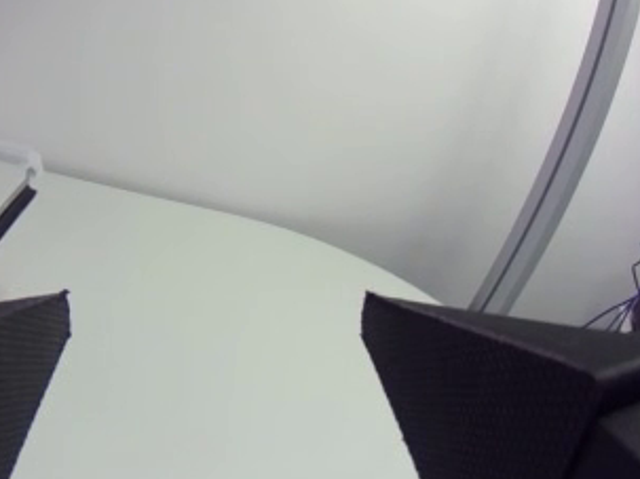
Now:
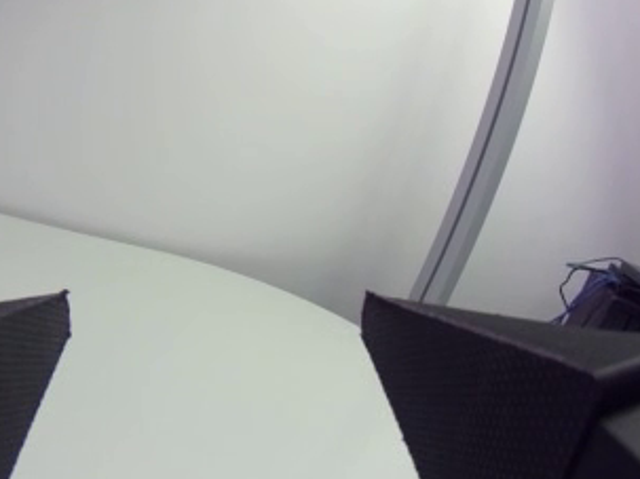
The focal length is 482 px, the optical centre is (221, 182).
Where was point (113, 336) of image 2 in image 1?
[190, 314]
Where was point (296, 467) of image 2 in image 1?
[370, 458]
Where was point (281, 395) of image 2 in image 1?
[359, 379]
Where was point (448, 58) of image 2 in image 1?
[537, 24]
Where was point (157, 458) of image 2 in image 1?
[233, 449]
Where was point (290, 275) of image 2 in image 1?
[369, 243]
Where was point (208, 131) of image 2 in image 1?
[290, 95]
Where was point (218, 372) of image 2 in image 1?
[297, 353]
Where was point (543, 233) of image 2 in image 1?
[622, 210]
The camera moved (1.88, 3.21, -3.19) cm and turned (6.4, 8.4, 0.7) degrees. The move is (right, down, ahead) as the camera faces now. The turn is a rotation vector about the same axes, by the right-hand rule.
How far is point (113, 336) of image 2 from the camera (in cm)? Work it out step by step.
Match in image 1: (190, 314)
Lens distortion: too large to triangulate
Depth by eye ≈ 58.4 cm
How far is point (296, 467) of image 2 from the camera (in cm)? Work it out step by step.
Match in image 1: (370, 458)
Lens distortion: too large to triangulate
Depth by eye ≈ 44.3 cm
